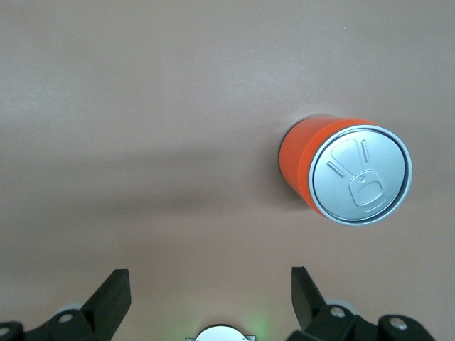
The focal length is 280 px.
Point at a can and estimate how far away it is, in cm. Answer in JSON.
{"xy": [348, 166], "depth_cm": 42.5}
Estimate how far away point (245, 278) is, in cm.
69.9
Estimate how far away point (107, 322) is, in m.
0.125
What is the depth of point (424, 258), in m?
0.686
